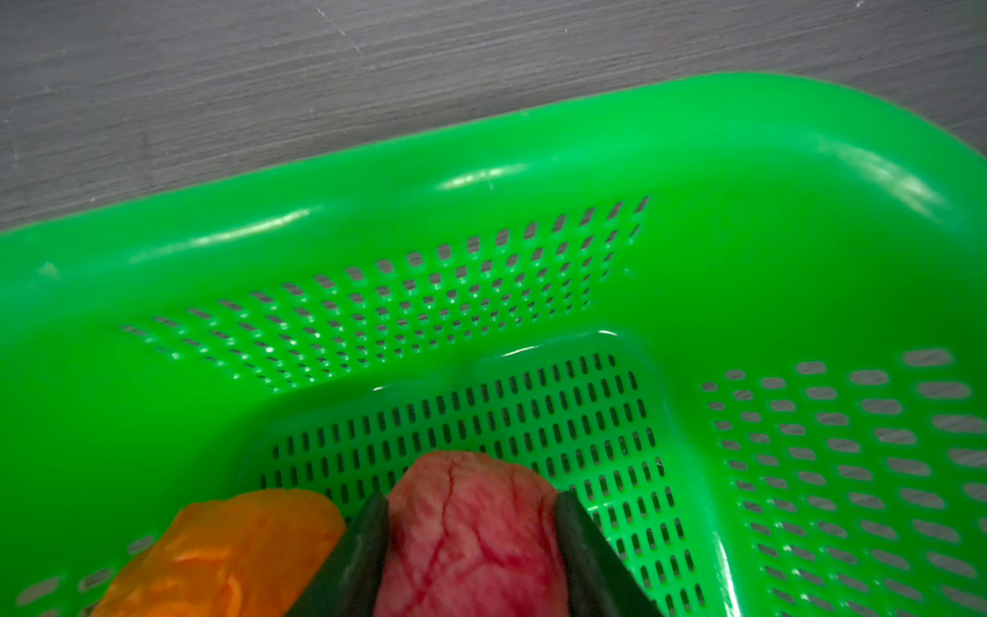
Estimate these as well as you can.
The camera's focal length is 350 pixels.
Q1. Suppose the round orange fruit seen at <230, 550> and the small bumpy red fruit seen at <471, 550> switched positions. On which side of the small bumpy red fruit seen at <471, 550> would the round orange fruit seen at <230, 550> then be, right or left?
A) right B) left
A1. A)

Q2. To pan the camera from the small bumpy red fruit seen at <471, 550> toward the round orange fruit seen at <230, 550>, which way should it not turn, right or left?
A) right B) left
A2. A)

